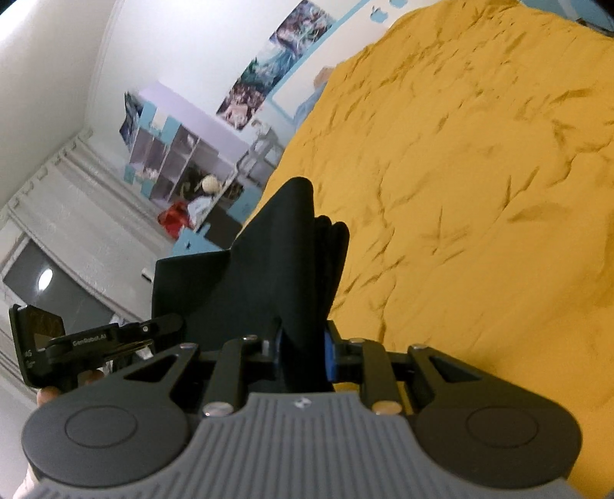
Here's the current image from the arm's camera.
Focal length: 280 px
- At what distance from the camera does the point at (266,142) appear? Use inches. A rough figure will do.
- approximately 81 in
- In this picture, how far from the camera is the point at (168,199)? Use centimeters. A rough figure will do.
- approximately 296 cm
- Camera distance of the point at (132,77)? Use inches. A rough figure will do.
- approximately 78 in
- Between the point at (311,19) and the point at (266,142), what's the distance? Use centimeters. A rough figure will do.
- approximately 102 cm
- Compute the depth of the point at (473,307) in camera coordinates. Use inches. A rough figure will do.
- approximately 10 in
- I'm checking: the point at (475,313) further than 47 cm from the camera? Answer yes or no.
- no
